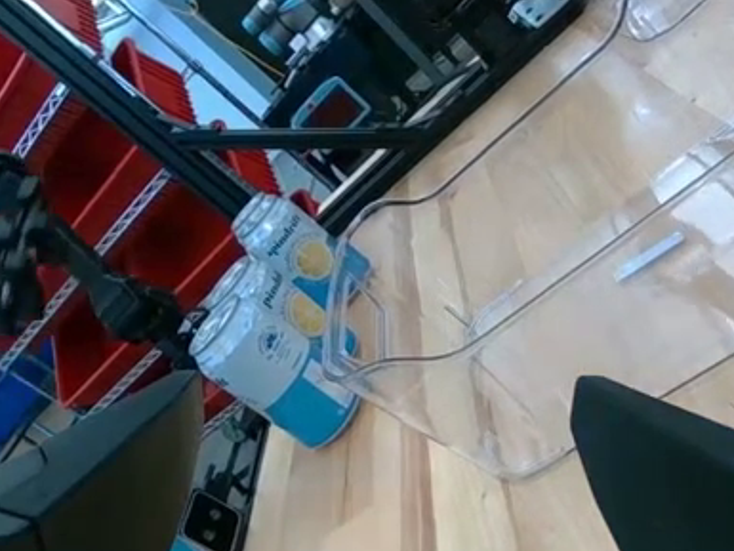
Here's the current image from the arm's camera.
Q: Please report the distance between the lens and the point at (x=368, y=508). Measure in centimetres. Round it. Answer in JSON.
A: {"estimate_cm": 37}
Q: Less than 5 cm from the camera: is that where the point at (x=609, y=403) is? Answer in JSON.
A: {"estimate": false}
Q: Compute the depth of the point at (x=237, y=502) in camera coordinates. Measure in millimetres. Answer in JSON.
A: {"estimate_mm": 492}
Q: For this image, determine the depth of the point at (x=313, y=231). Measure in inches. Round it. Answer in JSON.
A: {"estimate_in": 24}
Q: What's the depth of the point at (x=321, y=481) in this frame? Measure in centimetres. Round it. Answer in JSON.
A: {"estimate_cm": 43}
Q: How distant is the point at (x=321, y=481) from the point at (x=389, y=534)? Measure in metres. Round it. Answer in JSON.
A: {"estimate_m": 0.10}
